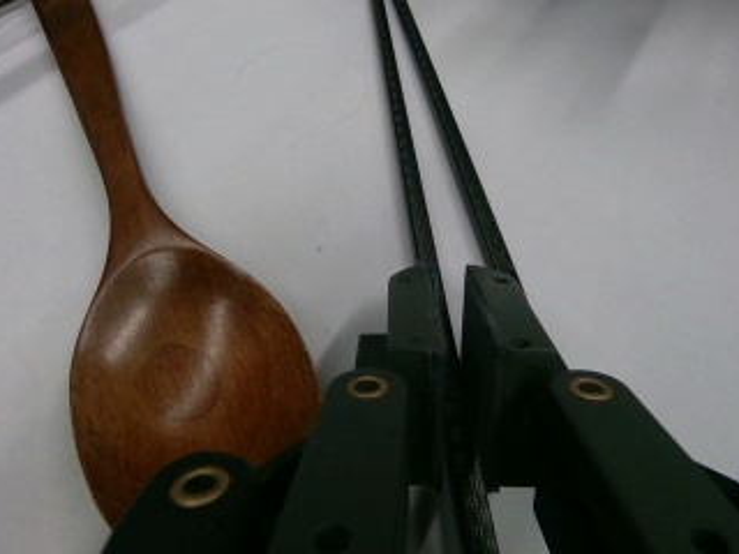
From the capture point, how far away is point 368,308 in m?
0.12

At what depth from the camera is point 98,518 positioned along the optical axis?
0.306 ft

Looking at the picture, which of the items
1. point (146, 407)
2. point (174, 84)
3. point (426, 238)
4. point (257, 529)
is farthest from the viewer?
point (174, 84)

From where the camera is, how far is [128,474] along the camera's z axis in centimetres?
8.6

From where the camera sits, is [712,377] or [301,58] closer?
[712,377]

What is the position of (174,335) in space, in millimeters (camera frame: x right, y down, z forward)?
(-37, 11, 99)

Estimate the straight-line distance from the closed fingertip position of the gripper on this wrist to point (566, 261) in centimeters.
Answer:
3.7

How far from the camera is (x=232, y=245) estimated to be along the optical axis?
0.409 ft

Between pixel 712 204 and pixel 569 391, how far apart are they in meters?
0.11

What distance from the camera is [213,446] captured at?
9.2 centimetres

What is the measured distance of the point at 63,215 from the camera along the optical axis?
0.13 m

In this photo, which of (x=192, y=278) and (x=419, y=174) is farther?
(x=419, y=174)

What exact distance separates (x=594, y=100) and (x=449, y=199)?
0.07 m

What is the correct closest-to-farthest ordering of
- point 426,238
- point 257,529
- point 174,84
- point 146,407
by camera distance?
point 257,529, point 146,407, point 426,238, point 174,84

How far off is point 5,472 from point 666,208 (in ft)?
0.54

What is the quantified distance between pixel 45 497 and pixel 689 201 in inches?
6.59

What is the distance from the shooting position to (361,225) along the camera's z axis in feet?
0.42

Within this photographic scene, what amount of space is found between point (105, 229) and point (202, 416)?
59mm

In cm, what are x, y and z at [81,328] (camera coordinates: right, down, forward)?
(-5.4, 1.0, 9.8)

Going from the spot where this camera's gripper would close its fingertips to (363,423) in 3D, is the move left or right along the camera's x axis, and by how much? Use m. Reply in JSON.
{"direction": "left", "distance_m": 0.018}

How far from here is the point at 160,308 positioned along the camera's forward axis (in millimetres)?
101

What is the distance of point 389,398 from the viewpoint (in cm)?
6.5

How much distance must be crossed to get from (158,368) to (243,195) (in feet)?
0.17

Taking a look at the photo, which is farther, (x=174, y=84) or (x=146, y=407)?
(x=174, y=84)

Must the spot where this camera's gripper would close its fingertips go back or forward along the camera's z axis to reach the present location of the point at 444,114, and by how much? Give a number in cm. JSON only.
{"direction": "forward", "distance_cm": 3.7}

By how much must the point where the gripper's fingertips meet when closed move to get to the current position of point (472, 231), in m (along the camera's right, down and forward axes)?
(0.009, -0.019, 0.016)

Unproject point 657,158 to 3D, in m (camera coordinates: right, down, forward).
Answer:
(0.087, -0.036, 0.145)
